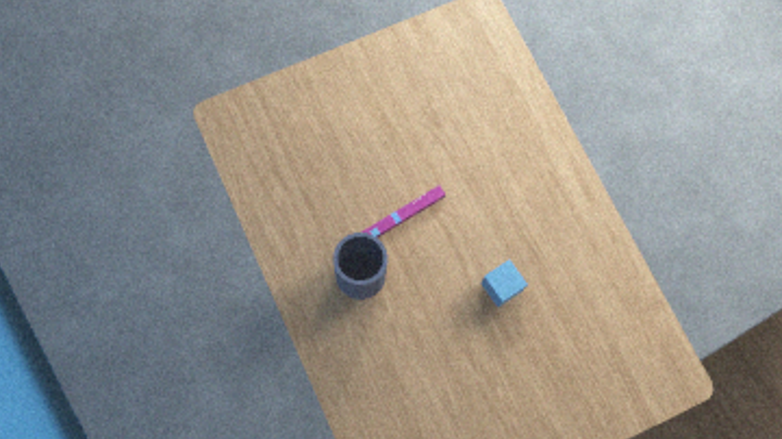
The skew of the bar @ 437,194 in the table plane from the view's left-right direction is 33 deg.
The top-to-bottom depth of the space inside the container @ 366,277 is 7 cm.
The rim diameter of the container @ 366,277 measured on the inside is 5 cm.
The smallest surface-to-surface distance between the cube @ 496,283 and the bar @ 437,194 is 11 cm.
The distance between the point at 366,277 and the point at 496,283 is 15 cm.
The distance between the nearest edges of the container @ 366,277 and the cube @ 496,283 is 11 cm.
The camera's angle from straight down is 18 deg.
